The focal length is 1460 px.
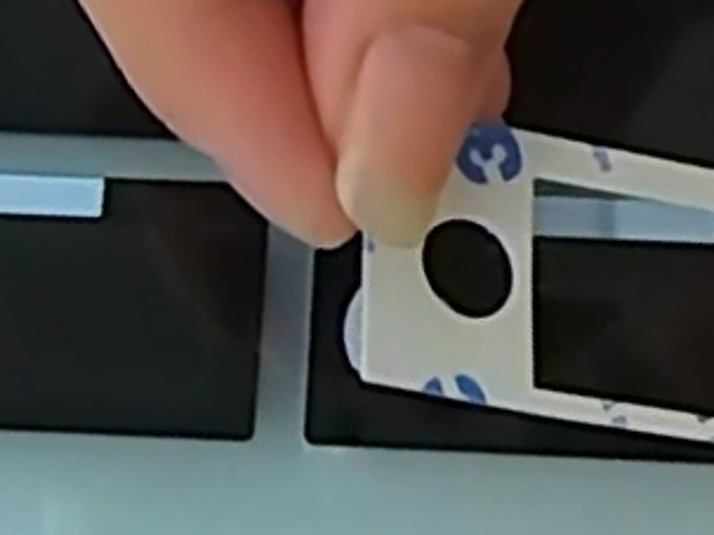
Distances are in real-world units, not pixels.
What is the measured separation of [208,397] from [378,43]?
4.5cm

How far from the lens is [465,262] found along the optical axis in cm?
13.4

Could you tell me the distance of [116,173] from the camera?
156mm

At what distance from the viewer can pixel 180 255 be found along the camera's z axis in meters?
0.154

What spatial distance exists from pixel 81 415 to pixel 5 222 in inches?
0.90

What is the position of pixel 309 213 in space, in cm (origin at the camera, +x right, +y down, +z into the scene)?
(-0.4, -0.5, 12.5)

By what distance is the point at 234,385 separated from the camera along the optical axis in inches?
5.89

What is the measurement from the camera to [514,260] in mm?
136

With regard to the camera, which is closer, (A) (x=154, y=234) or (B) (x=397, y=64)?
(B) (x=397, y=64)

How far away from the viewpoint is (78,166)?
0.157 m

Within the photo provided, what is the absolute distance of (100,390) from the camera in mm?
148

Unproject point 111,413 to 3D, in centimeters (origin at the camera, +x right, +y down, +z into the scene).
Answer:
(-2.5, 1.5, 14.7)

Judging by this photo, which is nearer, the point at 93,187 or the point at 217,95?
the point at 217,95

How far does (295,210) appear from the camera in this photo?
12.5 cm

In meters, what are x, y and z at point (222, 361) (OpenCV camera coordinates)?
(-0.014, 0.010, 0.150)

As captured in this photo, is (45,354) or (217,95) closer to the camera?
(217,95)

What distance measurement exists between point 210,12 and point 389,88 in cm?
1.6

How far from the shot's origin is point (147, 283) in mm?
153
